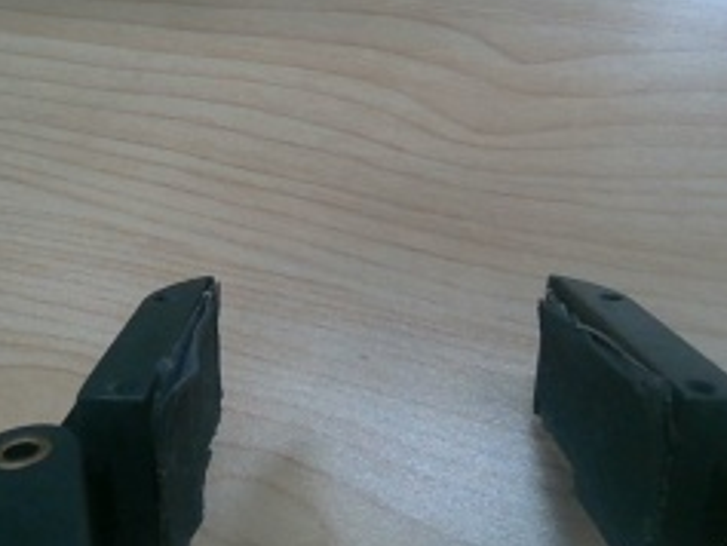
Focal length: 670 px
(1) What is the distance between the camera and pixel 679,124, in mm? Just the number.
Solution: 148
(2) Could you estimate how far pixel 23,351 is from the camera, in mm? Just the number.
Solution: 141
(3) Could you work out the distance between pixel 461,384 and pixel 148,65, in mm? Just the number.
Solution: 133
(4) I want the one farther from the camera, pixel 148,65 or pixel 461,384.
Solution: pixel 148,65
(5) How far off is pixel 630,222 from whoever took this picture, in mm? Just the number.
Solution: 136
